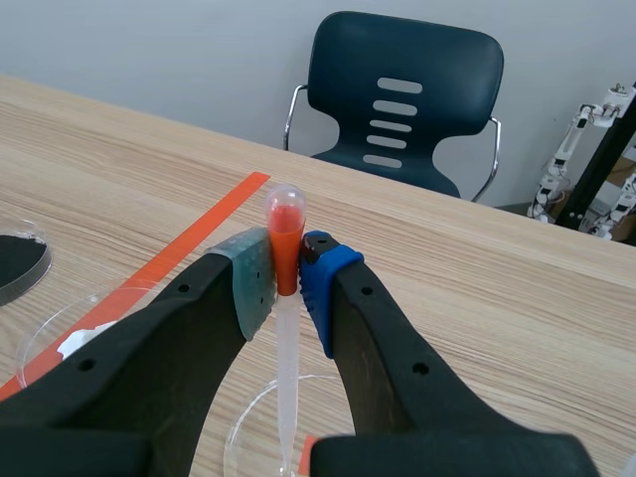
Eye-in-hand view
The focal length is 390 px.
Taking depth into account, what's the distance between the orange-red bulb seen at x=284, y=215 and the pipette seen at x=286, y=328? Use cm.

roughly 4.3 cm

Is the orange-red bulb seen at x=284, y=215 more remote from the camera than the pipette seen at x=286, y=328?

no

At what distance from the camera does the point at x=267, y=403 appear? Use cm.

roughly 21.3 cm

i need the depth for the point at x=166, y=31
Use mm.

roughly 900 mm

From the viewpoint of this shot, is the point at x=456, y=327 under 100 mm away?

no

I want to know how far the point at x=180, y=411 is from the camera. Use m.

roughly 0.079 m

